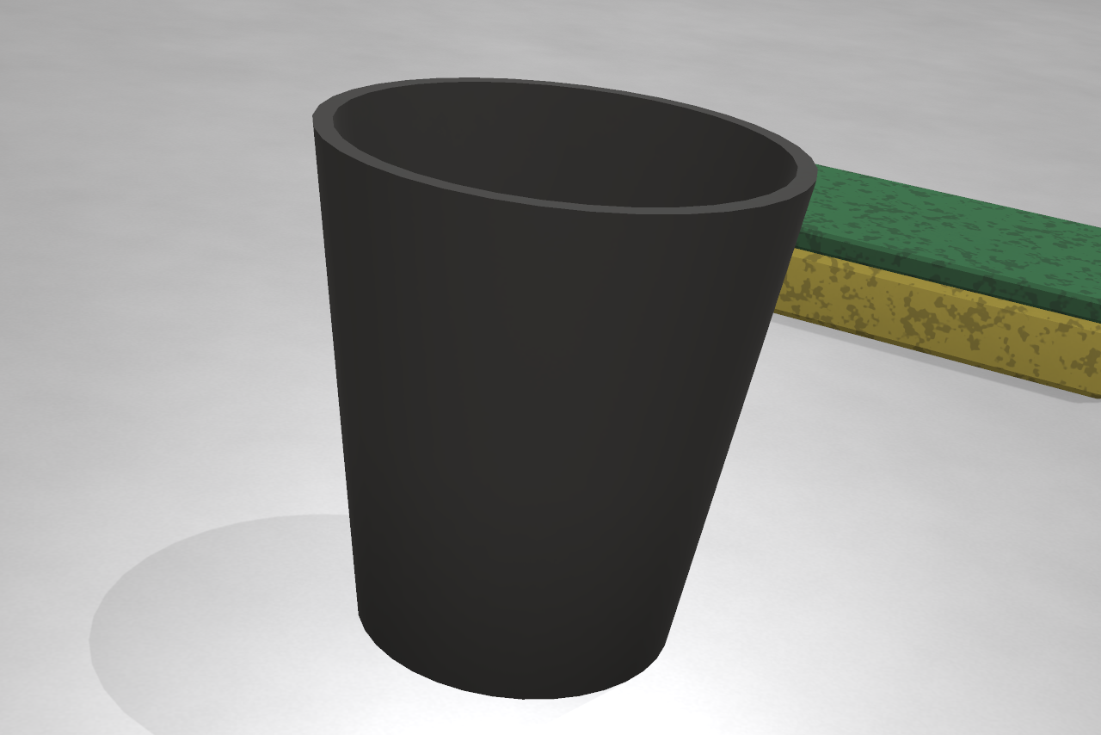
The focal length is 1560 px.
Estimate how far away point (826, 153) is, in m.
0.594
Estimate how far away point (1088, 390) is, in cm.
38.5
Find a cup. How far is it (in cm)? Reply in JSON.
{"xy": [541, 361], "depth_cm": 21.2}
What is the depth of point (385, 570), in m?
0.242
